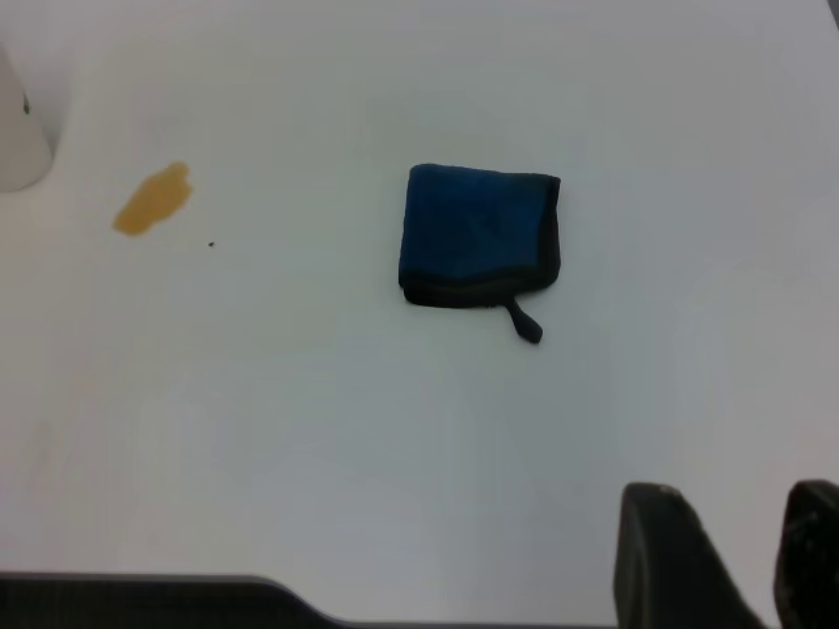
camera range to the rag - 584 mm.
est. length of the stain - 73 mm.
